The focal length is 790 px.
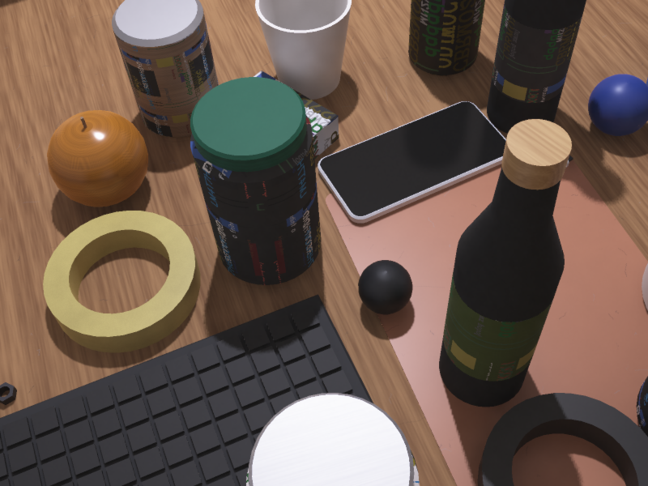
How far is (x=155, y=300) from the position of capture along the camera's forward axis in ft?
1.888

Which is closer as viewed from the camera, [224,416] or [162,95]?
[224,416]

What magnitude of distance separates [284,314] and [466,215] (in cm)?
17.3

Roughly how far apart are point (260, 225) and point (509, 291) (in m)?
0.188

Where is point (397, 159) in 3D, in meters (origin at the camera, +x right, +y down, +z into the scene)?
(0.062, -0.070, 0.665)

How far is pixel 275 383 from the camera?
54.0 cm

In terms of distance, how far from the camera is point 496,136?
2.215ft

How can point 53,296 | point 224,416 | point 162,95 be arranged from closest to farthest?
point 224,416 → point 53,296 → point 162,95

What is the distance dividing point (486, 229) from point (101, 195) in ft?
1.090

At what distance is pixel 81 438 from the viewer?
0.522 meters

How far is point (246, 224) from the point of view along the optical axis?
540 mm

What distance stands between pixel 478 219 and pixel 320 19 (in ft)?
1.179

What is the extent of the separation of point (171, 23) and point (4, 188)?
20.6 centimetres

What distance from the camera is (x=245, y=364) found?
549 millimetres

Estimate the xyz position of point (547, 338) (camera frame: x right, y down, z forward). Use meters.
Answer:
(0.161, 0.069, 0.569)

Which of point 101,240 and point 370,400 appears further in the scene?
point 101,240

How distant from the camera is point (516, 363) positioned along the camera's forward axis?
492 mm

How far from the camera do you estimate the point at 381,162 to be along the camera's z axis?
2.178 ft

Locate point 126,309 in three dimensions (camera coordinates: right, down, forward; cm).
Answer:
(-15.0, 5.1, 60.0)

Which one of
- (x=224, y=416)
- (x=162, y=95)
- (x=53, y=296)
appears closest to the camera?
(x=224, y=416)

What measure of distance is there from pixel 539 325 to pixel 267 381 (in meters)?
0.188

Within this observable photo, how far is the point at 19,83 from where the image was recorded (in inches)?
29.75
